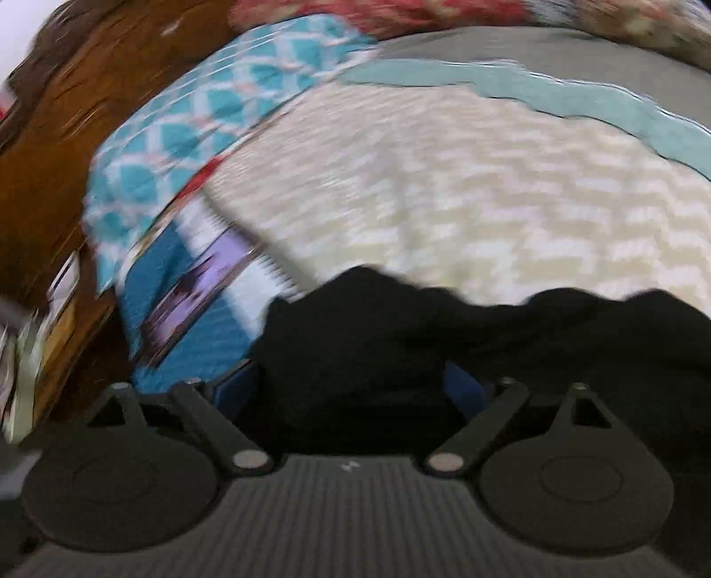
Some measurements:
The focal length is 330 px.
the spot at pixel (526, 48) observed depth:
32.1 centimetres.
the spot at pixel (329, 130) observed depth:
38.7 centimetres.
the spot at pixel (447, 147) observed depth:
26.7 centimetres.
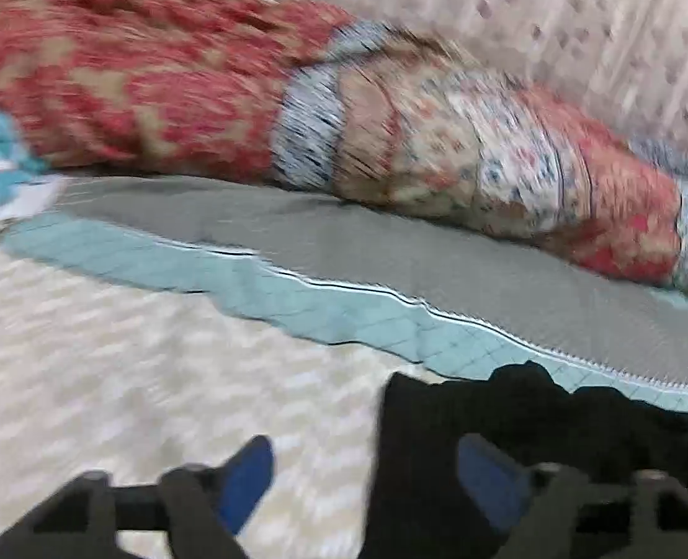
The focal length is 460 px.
the spot at pixel (456, 145) observed depth:
57.5 centimetres.
the spot at pixel (674, 109) observed depth:
107.0 centimetres.
the spot at pixel (512, 296) observed depth:
51.8 centimetres.
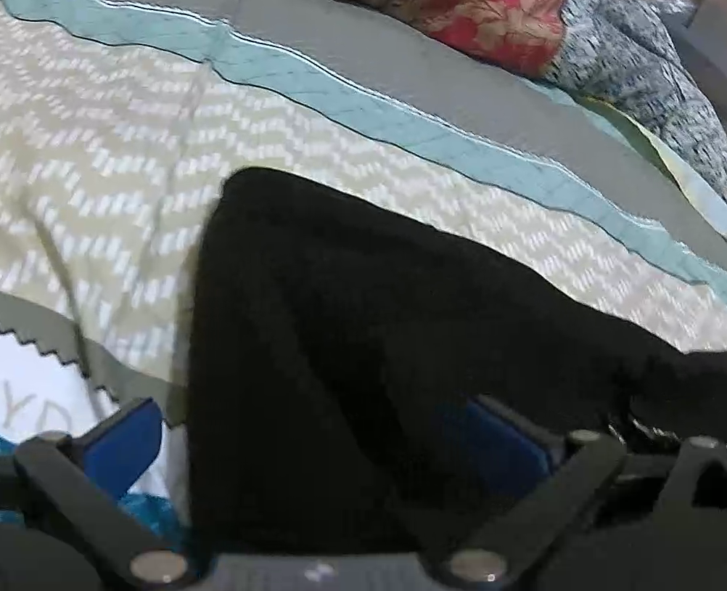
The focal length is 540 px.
the spot at pixel (561, 78) observed depth:
72.8 centimetres.
the spot at pixel (711, 249) observed depth:
65.7 centimetres.
the spot at pixel (90, 493) observed depth:
7.0 centimetres.
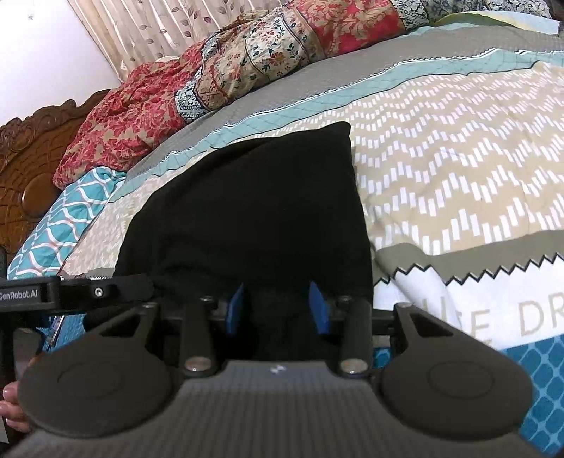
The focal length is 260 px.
the spot at pixel (435, 166) observed depth:
17.0 centimetres.
the spot at pixel (446, 264) observed depth:
12.3 centimetres.
the spot at pixel (489, 194) observed depth:
12.7 centimetres.
